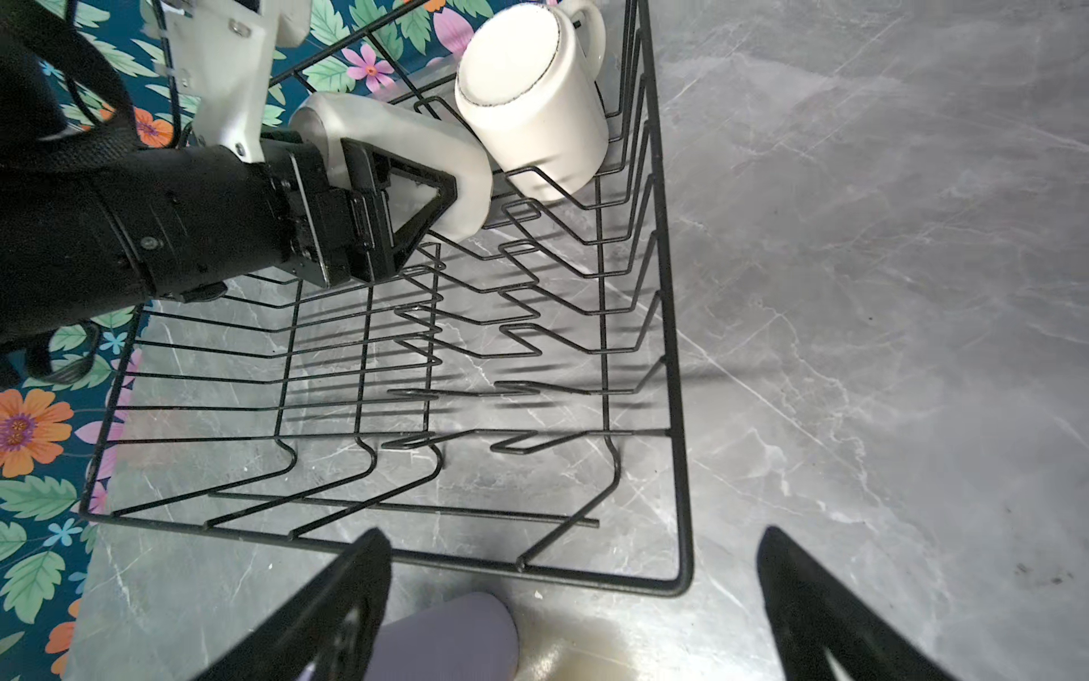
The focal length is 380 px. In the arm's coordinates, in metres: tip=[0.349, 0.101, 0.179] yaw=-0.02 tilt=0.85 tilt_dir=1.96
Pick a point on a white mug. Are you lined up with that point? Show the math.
White mug: pixel (376, 129)
Spot straight below the gripper: (672, 493)
Error right in the picture ~ -0.120 m
Error up in the picture ~ 0.179 m
Picture right, in the arm's axes = (cos(yaw), sin(yaw)) = (cos(-0.02), sin(-0.02)) = (1.000, -0.020)
Picture up, in the arm's axes = (-sin(yaw), cos(yaw)) = (0.020, 1.000)
Move = error right * picture right + error up * picture up = -0.120 * (1.000, -0.020) + 0.179 * (0.020, 1.000) = (-0.116, 0.181) m
Goal = tip + move = (0.349, 0.101) + (-0.116, 0.181) = (0.233, 0.282) m
Distance to move = sqrt((-0.116)**2 + 0.181**2) = 0.215 m
Lined up (within 0.02 m)? 0.215 >= 0.02, so no
